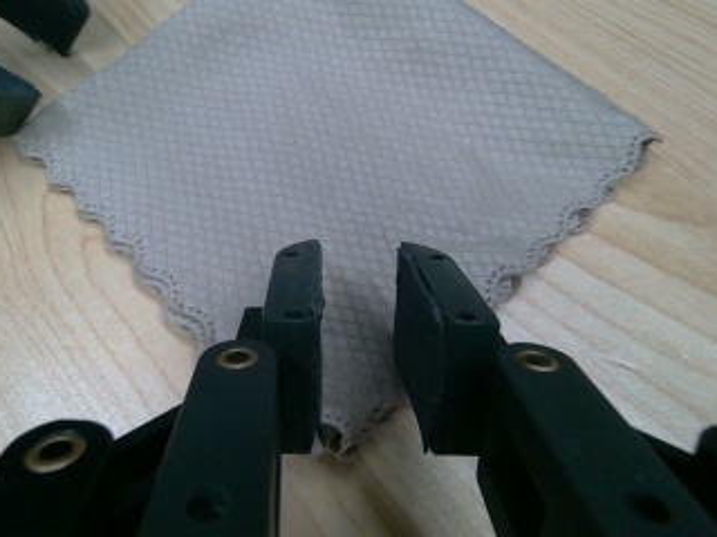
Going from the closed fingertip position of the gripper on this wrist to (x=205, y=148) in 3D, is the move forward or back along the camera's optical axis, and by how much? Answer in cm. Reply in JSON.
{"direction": "forward", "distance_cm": 2.3}

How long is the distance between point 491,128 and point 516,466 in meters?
0.104

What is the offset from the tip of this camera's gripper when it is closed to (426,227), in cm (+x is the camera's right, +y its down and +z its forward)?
(1.7, -1.7, 1.4)

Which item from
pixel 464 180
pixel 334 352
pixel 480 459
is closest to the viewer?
pixel 480 459

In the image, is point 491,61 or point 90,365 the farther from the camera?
point 491,61

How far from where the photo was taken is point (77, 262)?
0.388 ft

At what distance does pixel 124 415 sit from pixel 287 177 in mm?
71

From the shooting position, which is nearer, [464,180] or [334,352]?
[334,352]

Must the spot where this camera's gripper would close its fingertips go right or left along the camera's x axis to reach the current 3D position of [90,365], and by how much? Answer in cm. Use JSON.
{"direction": "left", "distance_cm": 6.1}

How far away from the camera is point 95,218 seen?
0.124m

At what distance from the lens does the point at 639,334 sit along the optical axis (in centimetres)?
11.7

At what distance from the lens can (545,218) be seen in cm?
13.0

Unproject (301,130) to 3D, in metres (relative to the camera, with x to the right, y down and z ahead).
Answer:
(-0.017, -0.040, 0.139)

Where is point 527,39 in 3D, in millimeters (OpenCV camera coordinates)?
(54, -74, 161)

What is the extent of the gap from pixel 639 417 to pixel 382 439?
0.056 meters

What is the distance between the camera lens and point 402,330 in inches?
3.65

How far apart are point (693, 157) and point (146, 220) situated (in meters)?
0.150

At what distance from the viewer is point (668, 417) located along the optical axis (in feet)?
0.358

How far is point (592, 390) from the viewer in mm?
63

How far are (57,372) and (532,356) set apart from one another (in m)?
0.100

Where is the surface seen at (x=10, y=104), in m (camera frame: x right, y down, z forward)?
(-0.088, -0.041, 0.115)

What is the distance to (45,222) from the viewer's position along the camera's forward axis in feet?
0.403

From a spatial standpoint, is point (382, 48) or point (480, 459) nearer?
point (480, 459)

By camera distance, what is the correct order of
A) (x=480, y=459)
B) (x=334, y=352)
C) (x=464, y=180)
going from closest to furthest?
(x=480, y=459) → (x=334, y=352) → (x=464, y=180)

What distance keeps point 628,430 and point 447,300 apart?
2.9cm

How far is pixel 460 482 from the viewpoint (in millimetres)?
101

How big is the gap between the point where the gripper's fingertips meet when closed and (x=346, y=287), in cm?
0.8
